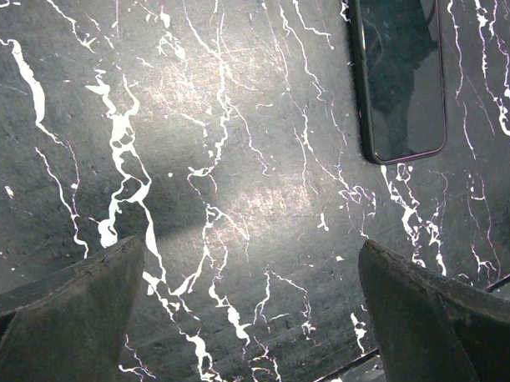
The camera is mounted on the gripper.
(1) How far does the arm still need to advance before the fingertips are even with the black phone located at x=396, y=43? Answer in centimeters. Leave out the unit.
Solution: 18.5
(2) If I wanted my jaws lined up with the black phone, how far would I slide sideways? Answer in centimeters. Leave out the unit. Positive means left.
Solution: -10.9
